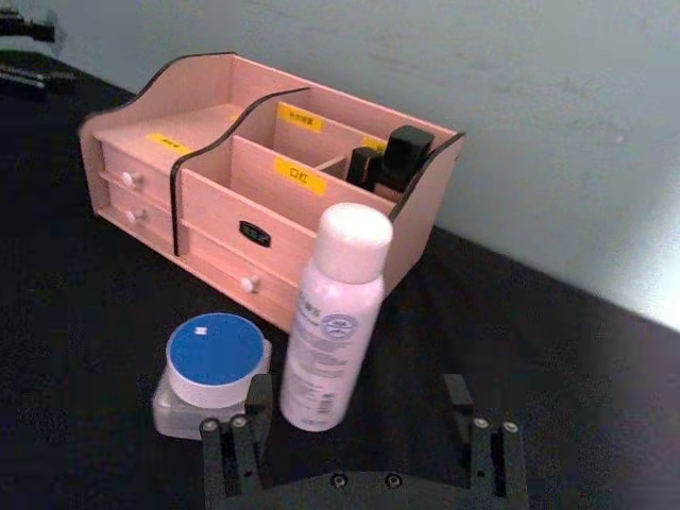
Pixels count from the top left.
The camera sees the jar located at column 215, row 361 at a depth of 23 centimetres.
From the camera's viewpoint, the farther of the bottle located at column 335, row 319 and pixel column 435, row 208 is pixel column 435, row 208.
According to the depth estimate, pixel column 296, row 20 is 50 centimetres from the camera.
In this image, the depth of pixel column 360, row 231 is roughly 19 centimetres.
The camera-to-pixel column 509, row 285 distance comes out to 43 centimetres.
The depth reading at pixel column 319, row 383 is 23 centimetres.
